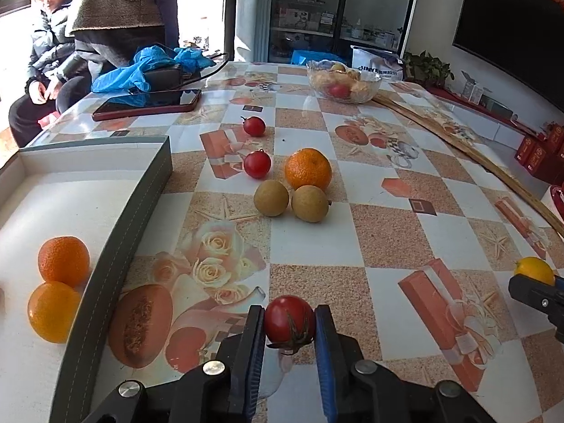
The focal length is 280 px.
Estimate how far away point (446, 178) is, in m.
0.279
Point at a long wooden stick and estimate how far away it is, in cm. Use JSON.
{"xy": [407, 112], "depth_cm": 39.2}
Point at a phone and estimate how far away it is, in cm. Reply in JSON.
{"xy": [159, 102], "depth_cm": 32.3}
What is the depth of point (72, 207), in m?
0.186
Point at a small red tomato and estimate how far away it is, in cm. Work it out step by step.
Location: (258, 162)
Edge pixels: (247, 174), (267, 154)
Span in pixels = √((267 - 247)² + (174 - 154)²) = 28 px
True span ≈ 2.3 cm
Distance = focal length × true span / span in pixels = 280 × 2.3 / 28 = 23.0 cm
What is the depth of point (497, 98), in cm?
172.2
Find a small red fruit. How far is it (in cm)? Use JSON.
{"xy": [255, 127], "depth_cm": 27.4}
